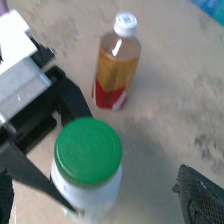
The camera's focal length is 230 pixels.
<question>Measured side to side, is the amber bottle seen at [116, 74] larger than 0.1 m?</question>
<answer>no</answer>
<question>Not the pixel distance, the real one: how far is the counter seen at [208, 97] from the green cap seen at [88, 150]? Roughly is fine.</question>
<answer>about 0.43 m</answer>
<question>Guess how far the white cap seen at [126, 21] is from the lens. Roughly is fine.</question>
<answer>about 0.31 m</answer>
<question>Find the distance between the white bottle seen at [84, 199] and the camera. Roughly is fine.</question>
<answer>about 0.15 m</answer>
<question>The white cap seen at [126, 21]: how wide? Roughly is fine.</question>
<answer>about 0.03 m</answer>
